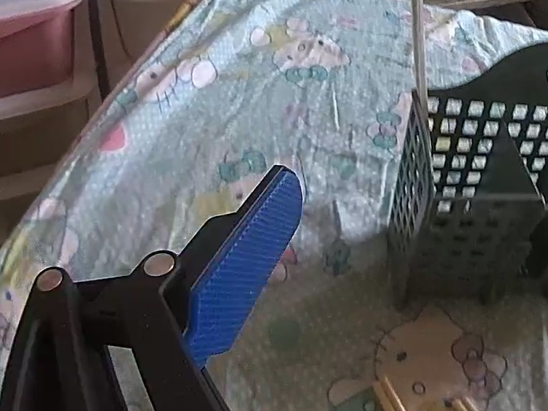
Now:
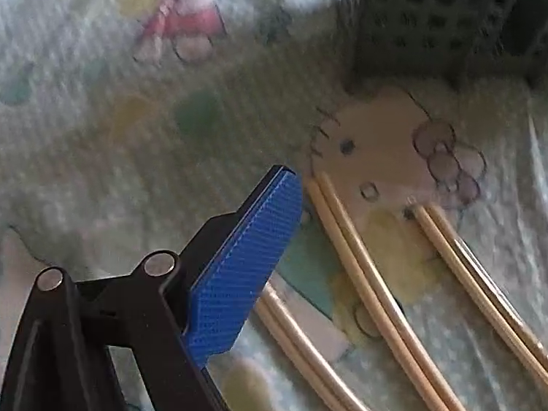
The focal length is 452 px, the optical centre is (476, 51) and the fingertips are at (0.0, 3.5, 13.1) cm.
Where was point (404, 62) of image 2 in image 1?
[444, 289]
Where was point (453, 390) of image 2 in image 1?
out of view
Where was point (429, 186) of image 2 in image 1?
[463, 383]
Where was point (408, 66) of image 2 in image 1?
[447, 291]
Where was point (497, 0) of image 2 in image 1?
[518, 249]
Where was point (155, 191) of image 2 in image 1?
[257, 388]
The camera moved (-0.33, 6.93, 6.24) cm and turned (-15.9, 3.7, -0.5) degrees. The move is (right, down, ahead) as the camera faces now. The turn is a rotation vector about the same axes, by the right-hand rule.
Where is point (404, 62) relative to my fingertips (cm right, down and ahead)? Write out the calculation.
Same point in image 1: (444, 289)
Lens distortion: too large to triangulate
Depth by eye ≈ 22.3 cm
Right of the camera = (x - centre x) · depth / focal length = (404 - 476) · 22.3 / 452 = -3.6 cm
Down from the camera = (y - centre y) · depth / focal length = (62 - 51) · 22.3 / 452 = 0.5 cm
Offset = (right, down, depth) - fingertips = (-3.6, 0.5, 22.3) - (0.0, 3.5, 13.1) = (-3.6, -3.0, 9.2) cm
If I closed now, would that point be between the fingertips? no
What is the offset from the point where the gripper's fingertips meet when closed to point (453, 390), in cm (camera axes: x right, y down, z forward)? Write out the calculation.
Same point in image 1: out of view, so can't triangulate
Depth by eye ≈ 12.9 cm
Right of the camera ≈ -0.8 cm
Down from the camera ≈ 12.3 cm
Offset = (right, down, depth) - fingertips = (-0.8, 12.3, 12.9) - (0.0, 3.5, 13.1) = (-0.8, 8.8, -0.2) cm
If I closed now, would that point be between the fingertips? no
